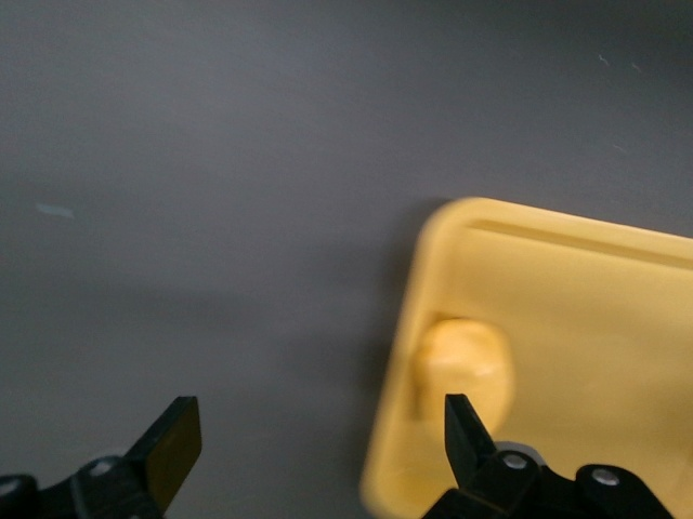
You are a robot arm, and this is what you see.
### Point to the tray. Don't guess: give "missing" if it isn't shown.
584,314

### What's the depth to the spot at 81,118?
0.290 m

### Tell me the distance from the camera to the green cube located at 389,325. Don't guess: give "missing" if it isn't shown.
missing

